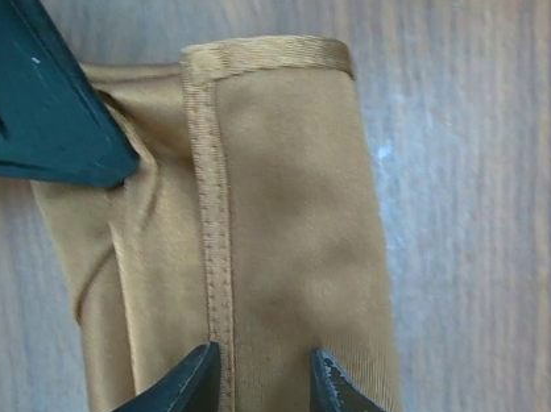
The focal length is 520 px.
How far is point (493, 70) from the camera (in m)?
0.165
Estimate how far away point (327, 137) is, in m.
0.141
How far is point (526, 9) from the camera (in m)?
0.165
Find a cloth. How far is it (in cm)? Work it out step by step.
Location: (240, 241)
Opposite edges: (83, 349), (387, 290)
Size in the image = sqrt((387 - 83)^2 + (349 - 290)^2) = 310 px
Actual size ≈ 9.3 cm
Distance = focal length * actual size / size in the image = 520 * 9.3 / 310 = 15.6 cm
